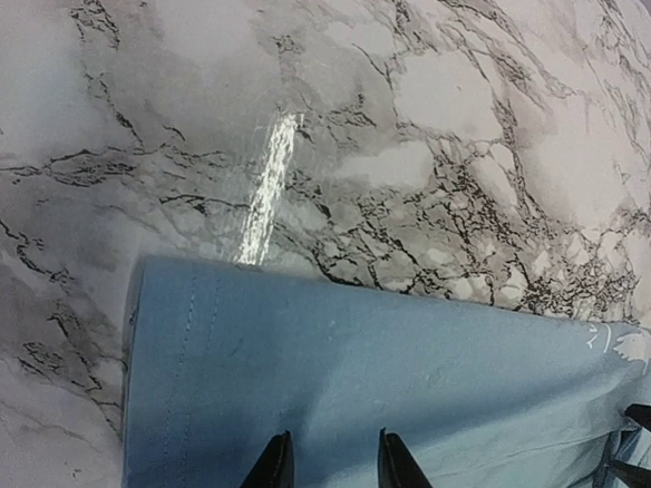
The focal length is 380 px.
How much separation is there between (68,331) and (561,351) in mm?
242

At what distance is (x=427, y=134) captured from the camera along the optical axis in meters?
0.137

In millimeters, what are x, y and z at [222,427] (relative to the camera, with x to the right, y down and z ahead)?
(-35, 62, 114)

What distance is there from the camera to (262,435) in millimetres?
118

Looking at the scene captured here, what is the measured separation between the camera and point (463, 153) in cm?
14.5

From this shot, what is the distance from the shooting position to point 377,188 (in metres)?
0.131

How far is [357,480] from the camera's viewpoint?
139mm

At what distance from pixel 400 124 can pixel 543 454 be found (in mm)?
233

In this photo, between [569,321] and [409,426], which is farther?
[569,321]

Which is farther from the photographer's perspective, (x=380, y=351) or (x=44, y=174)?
(x=380, y=351)

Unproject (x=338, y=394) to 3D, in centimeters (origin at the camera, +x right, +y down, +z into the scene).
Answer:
(0.5, 5.6, 13.1)

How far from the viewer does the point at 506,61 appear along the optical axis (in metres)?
0.152

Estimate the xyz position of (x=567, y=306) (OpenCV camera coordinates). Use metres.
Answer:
(0.144, 0.036, 0.189)

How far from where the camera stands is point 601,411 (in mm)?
223

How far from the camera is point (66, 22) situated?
0.085m

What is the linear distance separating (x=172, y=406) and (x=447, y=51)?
0.169 meters

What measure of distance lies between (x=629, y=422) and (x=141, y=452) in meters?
0.372

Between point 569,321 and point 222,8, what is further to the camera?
point 569,321

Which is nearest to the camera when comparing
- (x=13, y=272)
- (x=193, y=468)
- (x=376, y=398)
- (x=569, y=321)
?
(x=13, y=272)

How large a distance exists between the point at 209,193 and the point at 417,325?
91mm

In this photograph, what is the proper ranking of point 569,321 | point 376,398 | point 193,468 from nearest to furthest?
1. point 193,468
2. point 376,398
3. point 569,321

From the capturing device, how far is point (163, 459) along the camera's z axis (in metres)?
0.107

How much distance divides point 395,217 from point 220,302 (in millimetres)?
68
